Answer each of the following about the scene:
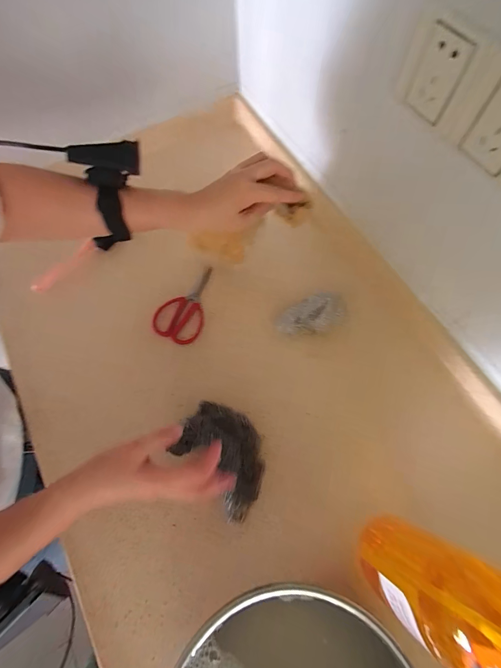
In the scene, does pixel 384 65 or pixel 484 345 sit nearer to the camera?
pixel 384 65

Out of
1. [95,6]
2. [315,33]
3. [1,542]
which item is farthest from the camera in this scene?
[95,6]

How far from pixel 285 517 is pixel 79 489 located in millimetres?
250

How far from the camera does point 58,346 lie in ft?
1.642

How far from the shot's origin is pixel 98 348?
0.514m

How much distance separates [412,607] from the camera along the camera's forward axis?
260mm

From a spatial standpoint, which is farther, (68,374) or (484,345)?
(68,374)

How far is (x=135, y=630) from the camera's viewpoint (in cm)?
36.4

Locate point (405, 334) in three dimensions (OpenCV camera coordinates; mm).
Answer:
(238, 1, 486)

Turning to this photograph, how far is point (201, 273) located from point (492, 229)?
0.398 meters

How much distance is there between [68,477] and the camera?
0.958 feet

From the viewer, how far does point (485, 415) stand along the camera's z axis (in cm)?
44.2

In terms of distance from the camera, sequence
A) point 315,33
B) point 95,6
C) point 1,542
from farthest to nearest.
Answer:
point 95,6 → point 315,33 → point 1,542

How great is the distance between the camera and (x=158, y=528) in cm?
40.4

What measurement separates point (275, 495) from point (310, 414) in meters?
0.117

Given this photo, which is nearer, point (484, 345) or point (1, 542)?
point (1, 542)

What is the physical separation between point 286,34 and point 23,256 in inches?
20.40

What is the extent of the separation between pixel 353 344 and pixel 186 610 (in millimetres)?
413

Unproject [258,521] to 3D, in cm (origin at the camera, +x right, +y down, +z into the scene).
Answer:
(1.0, 24.0, 40.4)

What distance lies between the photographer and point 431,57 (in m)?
0.299

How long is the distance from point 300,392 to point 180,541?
0.811ft

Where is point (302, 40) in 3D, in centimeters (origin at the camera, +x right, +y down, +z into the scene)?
(7.2, -40.8, 44.1)

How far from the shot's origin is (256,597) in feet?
1.014
